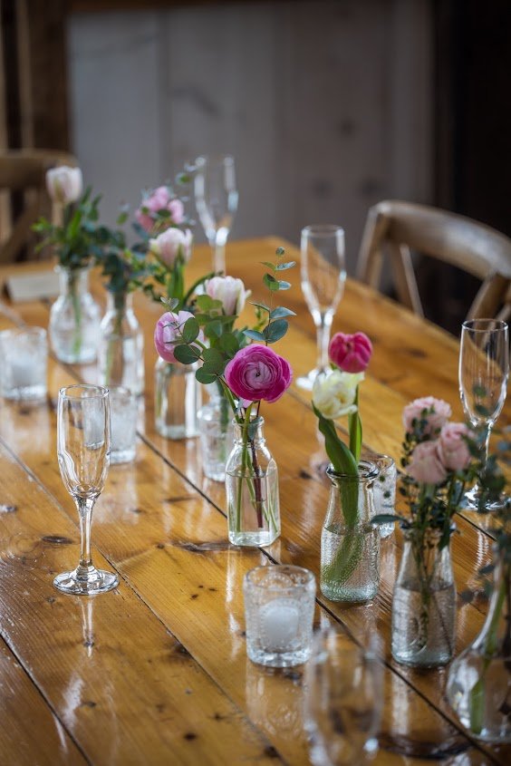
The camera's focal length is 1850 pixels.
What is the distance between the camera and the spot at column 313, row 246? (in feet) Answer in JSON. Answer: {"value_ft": 7.1}
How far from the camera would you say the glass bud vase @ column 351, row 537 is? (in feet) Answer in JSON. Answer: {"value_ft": 5.3}
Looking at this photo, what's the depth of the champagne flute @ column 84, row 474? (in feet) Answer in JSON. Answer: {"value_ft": 5.3}
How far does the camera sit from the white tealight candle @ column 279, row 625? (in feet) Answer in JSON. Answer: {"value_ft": 4.9}
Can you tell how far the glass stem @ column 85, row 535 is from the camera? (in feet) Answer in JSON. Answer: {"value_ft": 5.4}
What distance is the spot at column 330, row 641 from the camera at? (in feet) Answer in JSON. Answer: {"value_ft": 4.3}
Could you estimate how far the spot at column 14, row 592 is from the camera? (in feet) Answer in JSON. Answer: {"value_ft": 5.4}
